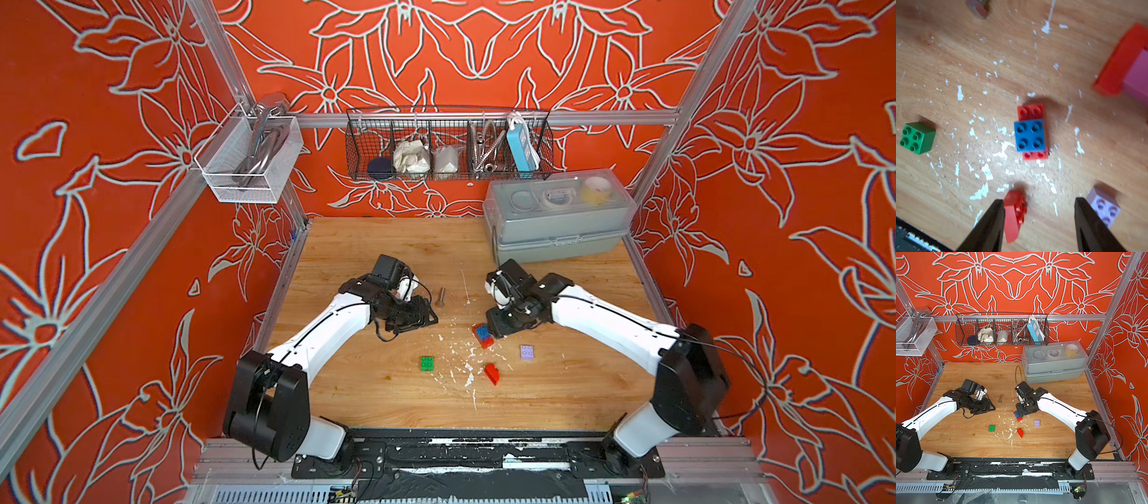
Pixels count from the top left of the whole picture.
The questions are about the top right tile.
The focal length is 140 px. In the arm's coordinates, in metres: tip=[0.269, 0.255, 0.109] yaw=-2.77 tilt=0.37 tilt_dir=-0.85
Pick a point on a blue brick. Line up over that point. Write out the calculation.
Blue brick: pixel (1031, 135)
Spot straight below the gripper: (1050, 156)
Error right in the picture ≈ -0.019 m
Error up in the picture ≈ 0.033 m
Picture right, in the arm's axes = (cos(yaw), sin(yaw)) = (cos(-2.77), sin(-2.77)) = (-0.932, -0.363)
Picture up, in the arm's axes = (-sin(yaw), cos(yaw)) = (0.363, -0.932)
Move = error right × picture right + error up × picture up = -0.019 × (-0.932, -0.363) + 0.033 × (0.363, -0.932) = (0.030, -0.024) m
New position = tip + move = (0.269, 0.255) + (0.030, -0.024) = (0.299, 0.231) m
Length of the move = √(0.030² + (-0.024)²) = 0.038 m
Lined up to begin with (within 0.02 m)? 0.038 ≥ 0.02, so no
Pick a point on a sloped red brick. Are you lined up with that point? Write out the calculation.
Sloped red brick: pixel (1014, 212)
Spot straight below the gripper: (1050, 156)
Error right in the picture ≈ -0.041 m
Error up in the picture ≈ -0.059 m
Picture right, in the arm's axes = (cos(yaw), sin(yaw)) = (cos(-2.77), sin(-2.77)) = (-0.932, -0.363)
Picture up, in the arm's axes = (-sin(yaw), cos(yaw)) = (0.363, -0.932)
Move = error right × picture right + error up × picture up = -0.041 × (-0.932, -0.363) + (-0.059) × (0.363, -0.932) = (0.017, 0.070) m
New position = tip + move = (0.269, 0.255) + (0.017, 0.070) = (0.286, 0.325) m
Length of the move = √(0.017² + 0.070²) = 0.072 m
Lined up (within 0.02 m)? 0.072 ≥ 0.02, so no
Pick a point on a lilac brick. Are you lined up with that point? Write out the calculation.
Lilac brick: pixel (1104, 205)
Spot straight below the gripper: (1050, 156)
Error right in the picture ≈ 0.065 m
Error up in the picture ≈ -0.047 m
Picture right, in the arm's axes = (cos(yaw), sin(yaw)) = (cos(-2.77), sin(-2.77)) = (-0.932, -0.363)
Picture up, in the arm's axes = (-sin(yaw), cos(yaw)) = (0.363, -0.932)
Move = error right × picture right + error up × picture up = 0.065 × (-0.932, -0.363) + (-0.047) × (0.363, -0.932) = (-0.078, 0.020) m
New position = tip + move = (0.269, 0.255) + (-0.078, 0.020) = (0.191, 0.275) m
Length of the move = √((-0.078)² + 0.020²) = 0.081 m
Lined up (within 0.02 m)? 0.081 ≥ 0.02, so no
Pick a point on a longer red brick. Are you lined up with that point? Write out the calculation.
Longer red brick: pixel (1031, 110)
Spot straight below the gripper: (1050, 156)
Error right in the picture ≈ -0.022 m
Error up in the picture ≈ 0.058 m
Picture right, in the arm's axes = (cos(yaw), sin(yaw)) = (cos(-2.77), sin(-2.77)) = (-0.932, -0.363)
Picture up, in the arm's axes = (-sin(yaw), cos(yaw)) = (0.363, -0.932)
Move = error right × picture right + error up × picture up = -0.022 × (-0.932, -0.363) + 0.058 × (0.363, -0.932) = (0.042, -0.046) m
New position = tip + move = (0.269, 0.255) + (0.042, -0.046) = (0.311, 0.209) m
Length of the move = √(0.042² + (-0.046)²) = 0.062 m
Lined up (within 0.02 m)? 0.062 ≥ 0.02, so no
